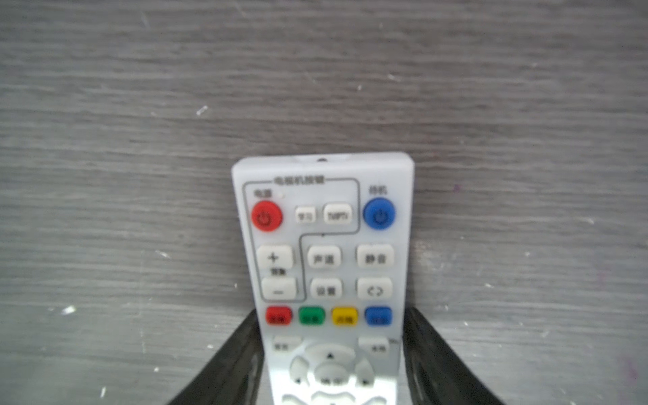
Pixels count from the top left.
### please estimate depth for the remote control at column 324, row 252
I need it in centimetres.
6.7 centimetres

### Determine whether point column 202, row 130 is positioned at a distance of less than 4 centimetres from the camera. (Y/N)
N

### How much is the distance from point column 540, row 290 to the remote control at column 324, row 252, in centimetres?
8.8 centimetres

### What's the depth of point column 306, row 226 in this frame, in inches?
2.6 inches

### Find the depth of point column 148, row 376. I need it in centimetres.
11.8 centimetres

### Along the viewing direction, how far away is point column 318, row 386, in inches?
3.3 inches

